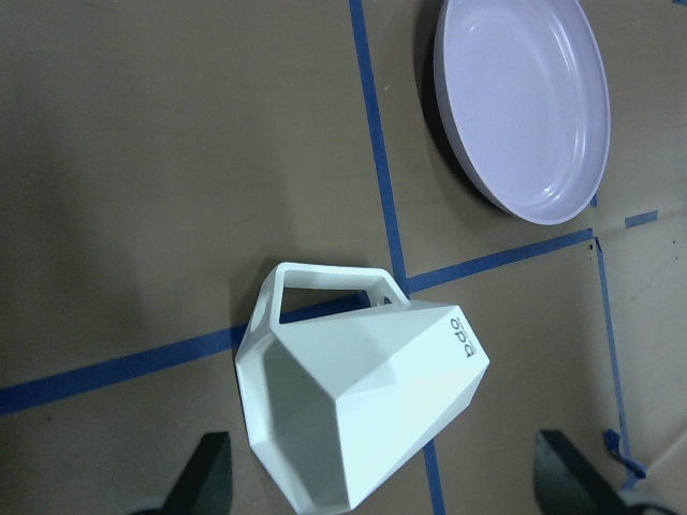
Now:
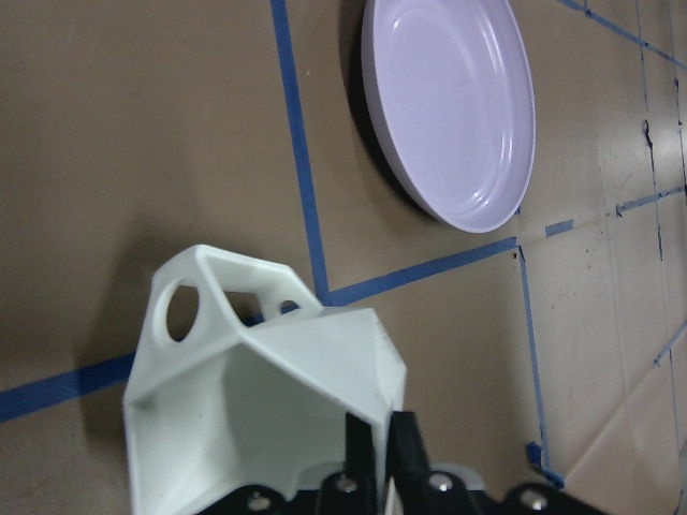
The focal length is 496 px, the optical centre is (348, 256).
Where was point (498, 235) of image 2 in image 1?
[572, 227]
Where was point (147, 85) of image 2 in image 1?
[256, 109]
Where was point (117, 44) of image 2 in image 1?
[233, 79]
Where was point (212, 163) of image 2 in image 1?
[306, 170]
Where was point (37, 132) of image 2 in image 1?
[178, 152]
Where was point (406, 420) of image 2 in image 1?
on the gripper
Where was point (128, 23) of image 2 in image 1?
[241, 61]
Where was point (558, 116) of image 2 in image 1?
[639, 107]
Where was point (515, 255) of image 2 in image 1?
[591, 247]
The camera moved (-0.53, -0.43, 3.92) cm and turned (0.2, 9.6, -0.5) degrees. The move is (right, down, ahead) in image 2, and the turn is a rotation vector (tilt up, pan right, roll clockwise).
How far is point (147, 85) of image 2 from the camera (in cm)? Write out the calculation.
Same point in image 1: (256, 109)
Lens distortion: small
With the camera's turn undone = (256, 109) rotated by (-0.2, -9.6, 0.5) degrees = (168, 103)
Disparity in x = 168 − 147 = 21 px
Pixels from centre = 168 − 348 = -180 px
Depth = (focal length × move right − pixels from centre × move ahead) ÷ disparity = (496 × (-0.53) − (-180) × 3.92) ÷ 21 = (-262.88 − (-705.6)) ÷ 21 = 442.72 ÷ 21 = 21.1 cm
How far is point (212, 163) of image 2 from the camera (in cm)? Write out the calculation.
Same point in image 1: (306, 170)
Lens distortion: small
With the camera's turn undone = (306, 170) rotated by (-0.2, -9.6, 0.5) degrees = (221, 169)
Disparity in x = 221 − 212 = 9 px, too small to triangulate
Estimated depth ≈ 22.3 cm
